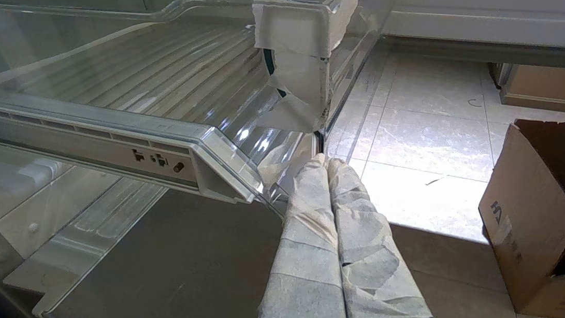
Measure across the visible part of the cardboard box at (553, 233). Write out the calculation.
True size ~ 56.9 cm
Edge pixels: (553, 123), (553, 317)
Size in the image = 317 - 123 = 194 px
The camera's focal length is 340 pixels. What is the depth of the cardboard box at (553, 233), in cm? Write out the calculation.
Depth = focal length * true size / size in the image = 340 * 56.9 / 194 = 99.7 cm
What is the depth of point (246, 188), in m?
0.210
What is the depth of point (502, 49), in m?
0.491
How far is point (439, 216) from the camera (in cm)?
124.0
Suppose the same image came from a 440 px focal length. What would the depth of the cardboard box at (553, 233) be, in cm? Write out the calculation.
Depth = focal length * true size / size in the image = 440 * 56.9 / 194 = 129.1 cm
